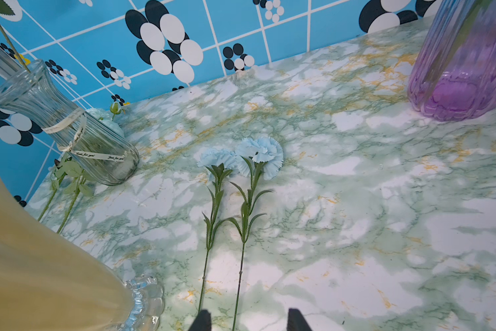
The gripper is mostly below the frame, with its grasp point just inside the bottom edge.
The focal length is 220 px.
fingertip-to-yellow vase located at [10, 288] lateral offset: Left 170 mm.
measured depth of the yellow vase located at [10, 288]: 161 mm.
